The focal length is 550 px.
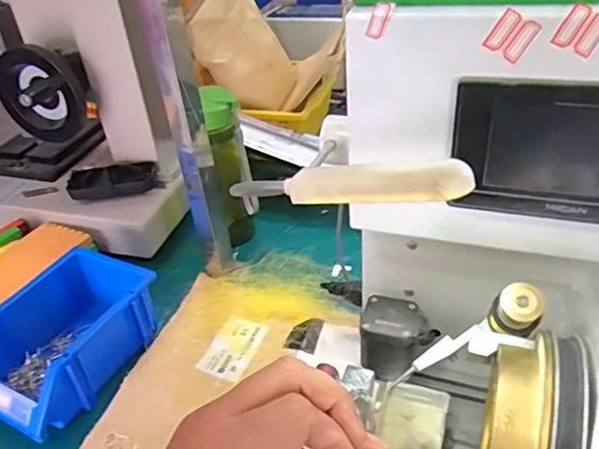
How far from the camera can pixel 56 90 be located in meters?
0.663

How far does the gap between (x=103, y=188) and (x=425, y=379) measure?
48.0 centimetres

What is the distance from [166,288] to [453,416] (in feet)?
1.168

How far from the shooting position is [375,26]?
0.315m

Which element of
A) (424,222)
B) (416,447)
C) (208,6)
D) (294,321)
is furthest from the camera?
(208,6)

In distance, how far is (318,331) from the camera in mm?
588

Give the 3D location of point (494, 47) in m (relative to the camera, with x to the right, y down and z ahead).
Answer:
(0.106, -0.096, 0.302)

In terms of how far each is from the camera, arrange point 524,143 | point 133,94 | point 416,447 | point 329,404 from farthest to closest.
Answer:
point 133,94 > point 416,447 > point 524,143 > point 329,404

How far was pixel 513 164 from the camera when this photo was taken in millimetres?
329

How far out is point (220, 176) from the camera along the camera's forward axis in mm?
742

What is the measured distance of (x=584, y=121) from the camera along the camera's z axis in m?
0.304

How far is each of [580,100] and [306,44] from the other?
107.3 centimetres

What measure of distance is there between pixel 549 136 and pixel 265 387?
20.8cm

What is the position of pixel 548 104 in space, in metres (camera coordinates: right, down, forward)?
(0.134, -0.065, 0.303)

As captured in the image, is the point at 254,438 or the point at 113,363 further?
the point at 113,363

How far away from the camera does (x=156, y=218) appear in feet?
2.348

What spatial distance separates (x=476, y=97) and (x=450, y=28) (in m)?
0.043

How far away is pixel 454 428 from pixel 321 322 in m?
0.188

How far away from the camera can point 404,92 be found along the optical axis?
1.103ft

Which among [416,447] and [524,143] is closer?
[524,143]

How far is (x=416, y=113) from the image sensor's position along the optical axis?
0.341 m

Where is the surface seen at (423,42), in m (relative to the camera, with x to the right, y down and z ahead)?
(0.070, -0.103, 0.312)

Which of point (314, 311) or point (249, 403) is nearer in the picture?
point (249, 403)
